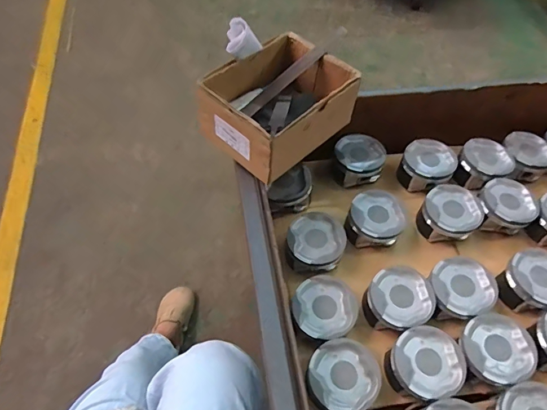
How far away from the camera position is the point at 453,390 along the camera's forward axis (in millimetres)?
496

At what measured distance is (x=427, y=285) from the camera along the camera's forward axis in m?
0.580

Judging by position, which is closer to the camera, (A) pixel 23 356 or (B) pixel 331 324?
(B) pixel 331 324

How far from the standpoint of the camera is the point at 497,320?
549mm

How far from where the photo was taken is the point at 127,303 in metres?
1.107

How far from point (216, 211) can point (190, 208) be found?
84 mm

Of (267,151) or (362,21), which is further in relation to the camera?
(362,21)

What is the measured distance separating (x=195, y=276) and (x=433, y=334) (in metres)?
0.783

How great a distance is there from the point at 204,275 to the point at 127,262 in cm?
22.5

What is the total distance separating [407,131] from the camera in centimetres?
76.1

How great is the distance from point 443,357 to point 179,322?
704 mm

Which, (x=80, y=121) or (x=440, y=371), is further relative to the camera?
(x=80, y=121)

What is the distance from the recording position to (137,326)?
1077mm

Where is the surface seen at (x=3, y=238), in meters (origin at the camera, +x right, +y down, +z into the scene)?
(-0.772, 0.096, 1.125)

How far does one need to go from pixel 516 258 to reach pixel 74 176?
116.5 centimetres

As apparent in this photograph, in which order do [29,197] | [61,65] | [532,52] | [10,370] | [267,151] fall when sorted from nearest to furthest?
[267,151]
[10,370]
[29,197]
[61,65]
[532,52]

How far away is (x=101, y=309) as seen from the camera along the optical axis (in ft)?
3.575

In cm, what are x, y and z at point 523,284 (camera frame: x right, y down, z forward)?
(37.3, 11.8, 58.7)

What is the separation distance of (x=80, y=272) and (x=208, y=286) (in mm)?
362

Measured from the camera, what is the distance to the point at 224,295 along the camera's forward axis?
1173 millimetres

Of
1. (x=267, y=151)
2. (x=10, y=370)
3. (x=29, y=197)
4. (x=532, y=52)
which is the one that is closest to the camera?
(x=267, y=151)

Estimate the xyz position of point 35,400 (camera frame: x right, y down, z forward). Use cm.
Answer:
(-59.8, 49.1, 97.1)

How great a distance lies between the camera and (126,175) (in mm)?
1258
